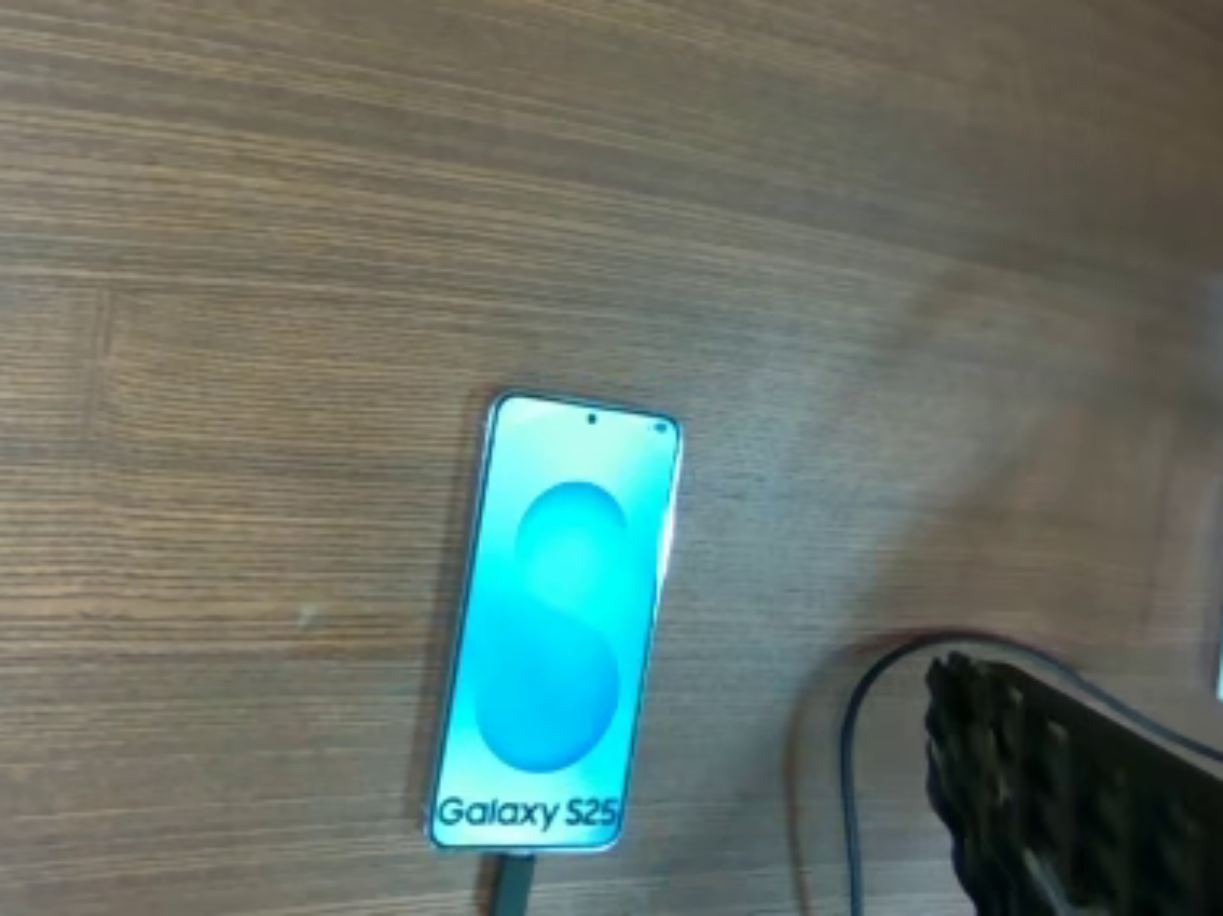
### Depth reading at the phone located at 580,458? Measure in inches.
~13.5 inches.

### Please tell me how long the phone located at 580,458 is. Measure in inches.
~5.8 inches.

